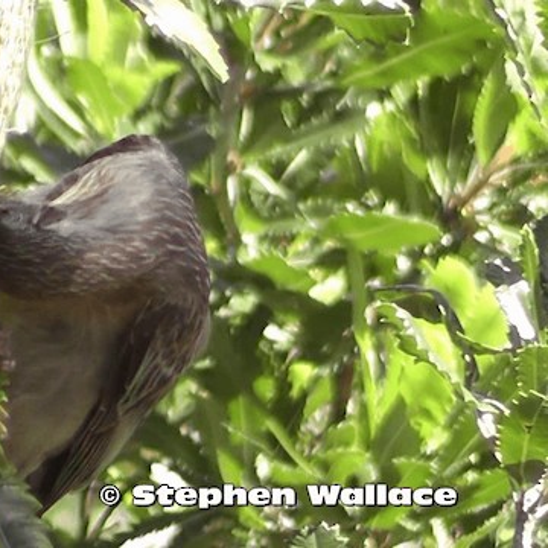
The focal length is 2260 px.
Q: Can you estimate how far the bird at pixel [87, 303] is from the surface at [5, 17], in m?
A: 0.149 meters
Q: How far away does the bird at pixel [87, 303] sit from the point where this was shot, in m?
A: 0.970 meters
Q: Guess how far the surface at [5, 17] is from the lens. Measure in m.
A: 0.878 meters
